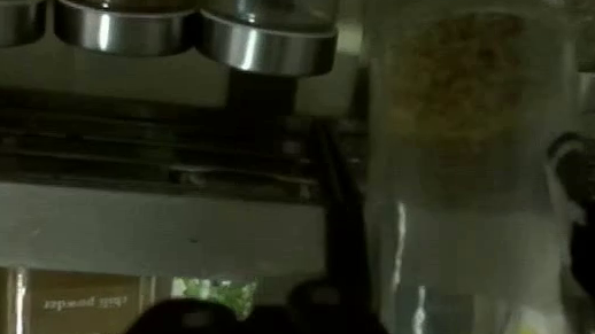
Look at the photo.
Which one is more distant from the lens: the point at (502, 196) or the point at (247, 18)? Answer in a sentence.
Checking the point at (502, 196) against the point at (247, 18), the farther from the camera turns out to be the point at (247, 18).
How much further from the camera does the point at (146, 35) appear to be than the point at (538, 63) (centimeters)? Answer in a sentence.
The extra depth of the point at (146, 35) over the point at (538, 63) is 8.5 centimetres.
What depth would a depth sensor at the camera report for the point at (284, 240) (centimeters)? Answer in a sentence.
The point at (284, 240) appears at a camera distance of 23.0 centimetres.
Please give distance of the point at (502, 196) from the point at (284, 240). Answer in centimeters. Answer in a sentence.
The point at (502, 196) and the point at (284, 240) sit about 8.6 centimetres from each other.
